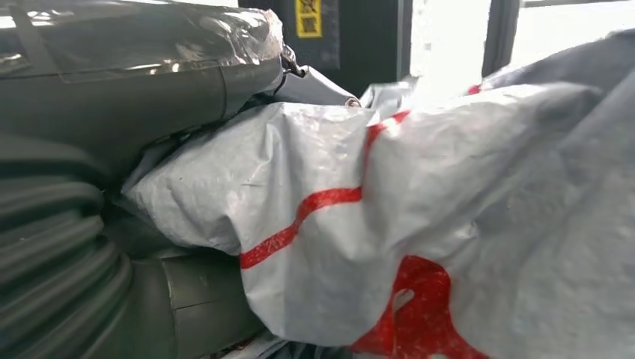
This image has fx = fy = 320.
- camera-to-point at (341, 67) distance: 27.6 cm
- direct distance the point at (327, 69)–the point at (341, 67): 1.3 cm
- the point at (327, 69) depth from viewpoint: 28.0 cm
